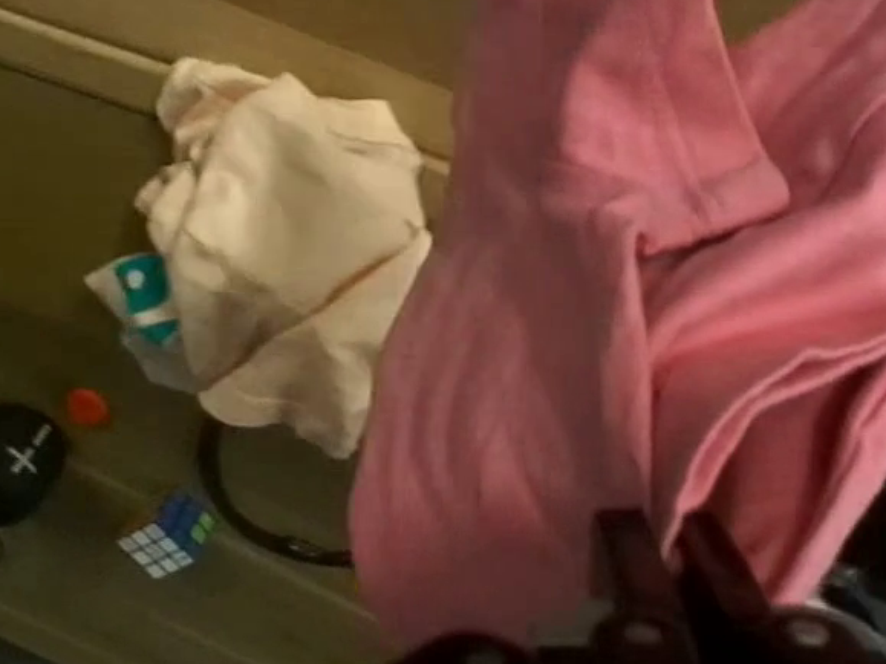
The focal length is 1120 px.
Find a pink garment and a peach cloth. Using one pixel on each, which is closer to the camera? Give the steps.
Pink garment: pixel (693, 299), depth ~ 16.1 cm
Peach cloth: pixel (286, 218), depth ~ 51.7 cm
Depths: 16.1 < 51.7
Closer to the camera: pink garment
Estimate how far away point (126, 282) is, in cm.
57.0
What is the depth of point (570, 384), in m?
0.167
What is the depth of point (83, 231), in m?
0.610
